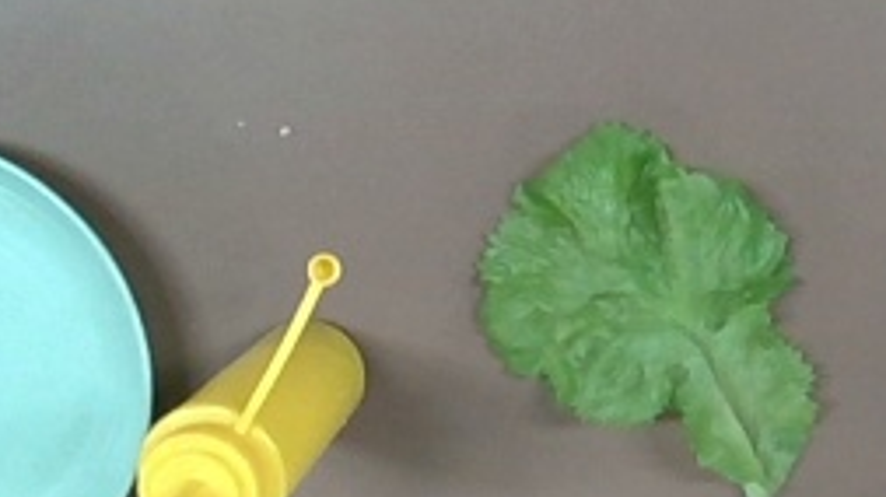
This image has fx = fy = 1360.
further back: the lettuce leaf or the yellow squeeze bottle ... the lettuce leaf
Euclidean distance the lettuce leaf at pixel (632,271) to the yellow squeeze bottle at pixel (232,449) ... 7in
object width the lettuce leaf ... 6in
